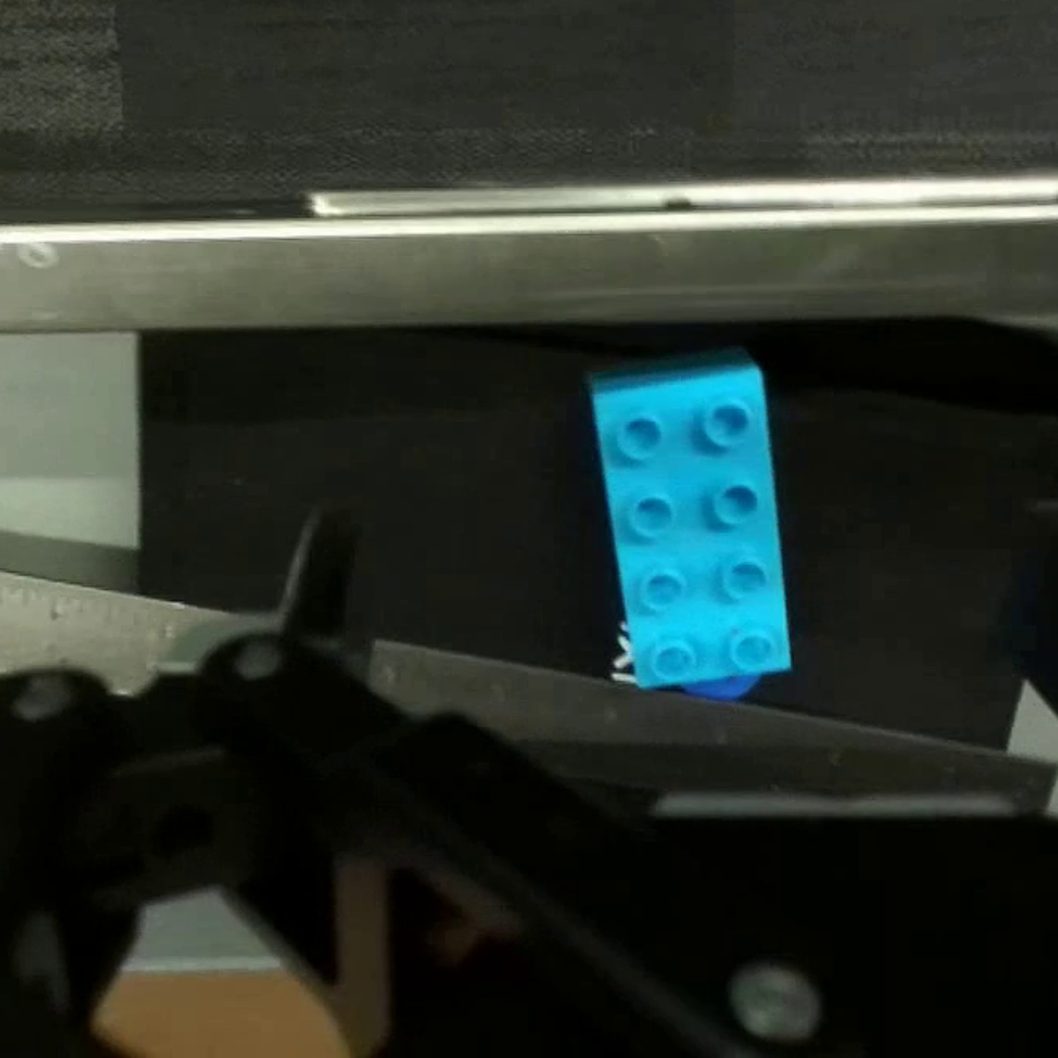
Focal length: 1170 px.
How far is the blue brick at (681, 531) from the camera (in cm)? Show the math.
Real size: about 3.6 cm
Opposite edges: (612, 541), (778, 518)
Size in the image = sqrt((778 - 612)^2 + (541 - 518)^2) = 168 px
Distance = focal length * real size / size in the image = 1170 * 3.6 / 168 = 25.1 cm
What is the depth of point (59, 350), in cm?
28.7
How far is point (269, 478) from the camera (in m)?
0.272
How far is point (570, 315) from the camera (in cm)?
21.0
